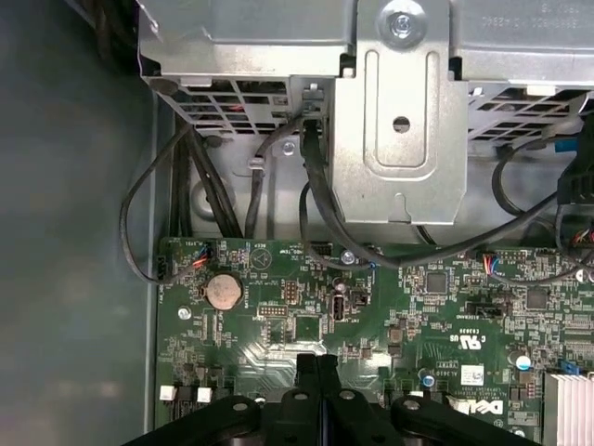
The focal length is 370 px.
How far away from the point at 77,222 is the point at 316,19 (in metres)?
0.119

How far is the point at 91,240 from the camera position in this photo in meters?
0.152

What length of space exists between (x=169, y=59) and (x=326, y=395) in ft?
0.422

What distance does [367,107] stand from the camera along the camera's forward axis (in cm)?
13.2

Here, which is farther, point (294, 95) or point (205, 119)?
point (205, 119)

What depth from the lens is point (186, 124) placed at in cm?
20.0

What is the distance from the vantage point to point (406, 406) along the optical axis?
104mm

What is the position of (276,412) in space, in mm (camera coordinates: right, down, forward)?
(-6, 55, 108)

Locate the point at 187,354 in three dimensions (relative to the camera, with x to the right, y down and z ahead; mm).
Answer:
(-63, 74, 215)

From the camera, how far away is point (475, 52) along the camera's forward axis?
0.134 metres

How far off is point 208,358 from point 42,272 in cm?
11.5

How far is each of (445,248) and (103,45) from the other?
0.190 m

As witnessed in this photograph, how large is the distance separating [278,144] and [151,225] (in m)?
0.088

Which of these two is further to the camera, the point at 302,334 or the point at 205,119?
the point at 302,334

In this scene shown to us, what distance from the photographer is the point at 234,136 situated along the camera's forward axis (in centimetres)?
22.4

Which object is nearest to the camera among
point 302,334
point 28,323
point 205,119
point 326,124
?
point 28,323

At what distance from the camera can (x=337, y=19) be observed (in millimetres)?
133

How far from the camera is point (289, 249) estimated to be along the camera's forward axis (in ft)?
0.702

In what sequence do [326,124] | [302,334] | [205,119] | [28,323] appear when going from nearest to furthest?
[28,323] < [326,124] < [205,119] < [302,334]

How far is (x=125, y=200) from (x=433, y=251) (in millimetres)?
163

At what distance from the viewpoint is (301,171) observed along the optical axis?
0.748ft

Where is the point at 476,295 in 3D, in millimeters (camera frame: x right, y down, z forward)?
(105, 39, 211)

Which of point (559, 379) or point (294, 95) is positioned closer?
point (294, 95)
